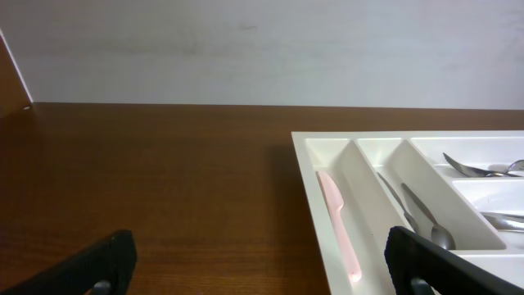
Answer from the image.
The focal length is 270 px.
| gap fingertips the metal fork at (470,171) | 42.7 cm |
| Euclidean distance to the spoon at (440,236) from fingertips | 29.7 cm |
